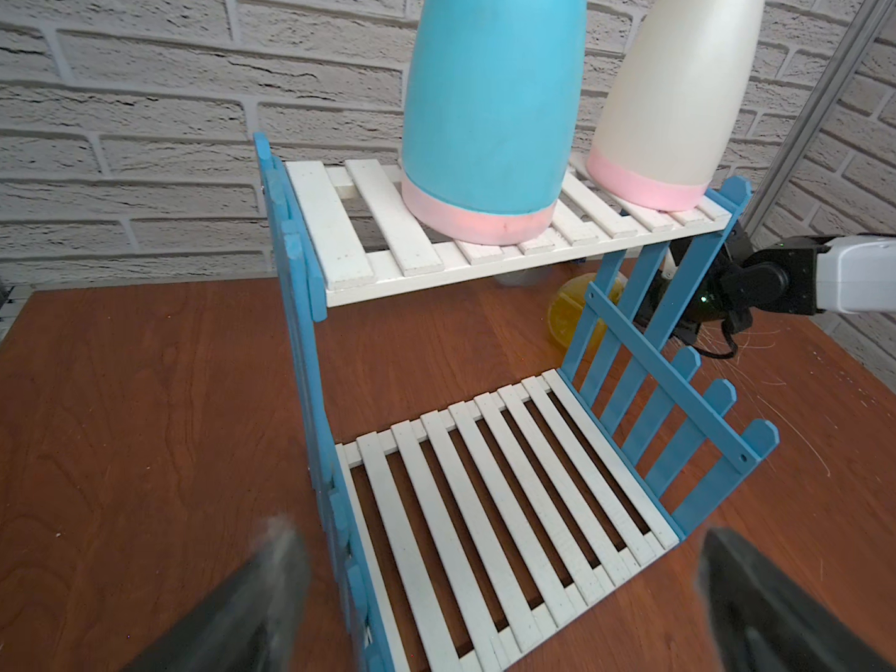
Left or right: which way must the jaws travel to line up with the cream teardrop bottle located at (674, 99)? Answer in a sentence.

The side of the gripper that the cream teardrop bottle located at (674, 99) is on is the right.

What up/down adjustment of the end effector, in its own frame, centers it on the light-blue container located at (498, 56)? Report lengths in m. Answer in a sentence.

For the arm to point straight at the light-blue container located at (498, 56), its up/down shift in the end effector's frame is 0.095 metres up.

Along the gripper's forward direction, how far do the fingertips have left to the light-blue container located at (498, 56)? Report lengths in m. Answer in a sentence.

Counting only the direction the gripper points, the light-blue container located at (498, 56) is ahead of the jaw tips by 0.119 metres.

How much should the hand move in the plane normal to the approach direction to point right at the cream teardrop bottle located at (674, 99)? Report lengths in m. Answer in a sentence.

To line the gripper up with the cream teardrop bottle located at (674, 99) in its own frame, it should move 0.095 metres right and 0.078 metres up.

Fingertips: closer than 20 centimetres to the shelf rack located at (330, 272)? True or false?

true

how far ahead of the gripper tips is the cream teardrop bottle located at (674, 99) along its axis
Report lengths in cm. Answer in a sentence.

Projected onto the approach axis, the distance from the fingertips to the cream teardrop bottle located at (674, 99) comes to 20.2 centimetres.

